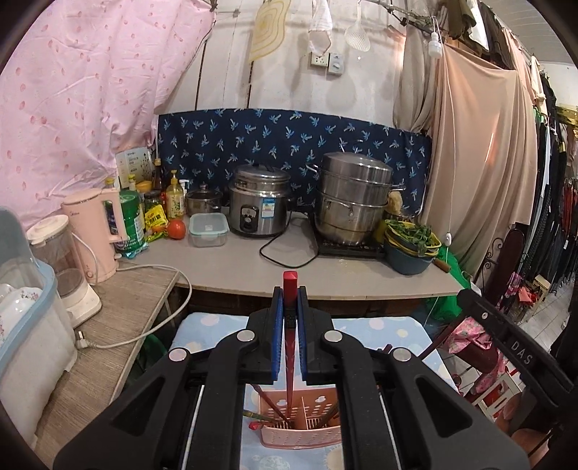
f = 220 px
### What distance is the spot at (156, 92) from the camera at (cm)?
73.6 centimeters

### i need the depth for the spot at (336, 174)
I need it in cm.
74.0 centimeters

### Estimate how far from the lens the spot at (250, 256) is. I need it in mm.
759 millimeters

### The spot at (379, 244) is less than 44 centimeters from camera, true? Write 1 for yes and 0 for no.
0

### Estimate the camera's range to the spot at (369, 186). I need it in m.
0.717 meters

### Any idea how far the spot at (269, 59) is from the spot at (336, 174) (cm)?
76.7 centimeters

